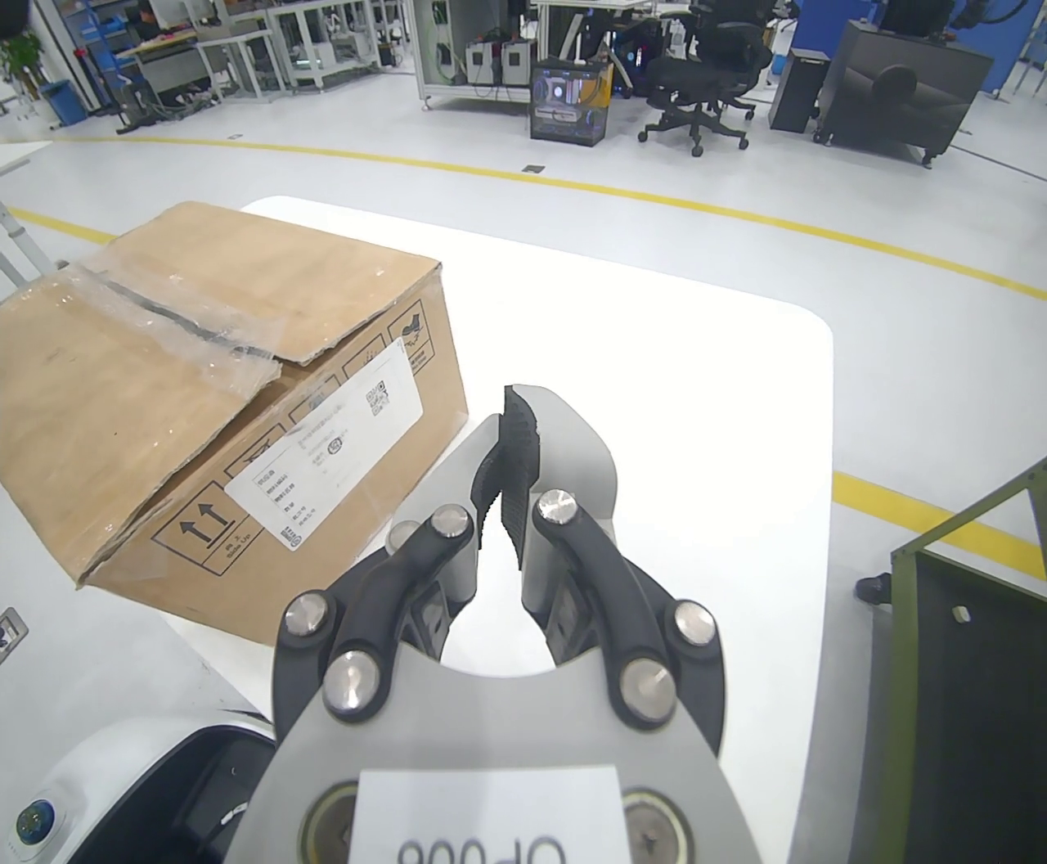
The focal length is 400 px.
**Question:** Someone directly in front of the camera, looking back at it, wants to face the box @ column 219, row 346. Should they turn left or right?
**Answer:** right

**Question:** After spinning the image a half circle, would the box @ column 219, row 346 lie right or left of centre?
**Answer:** right

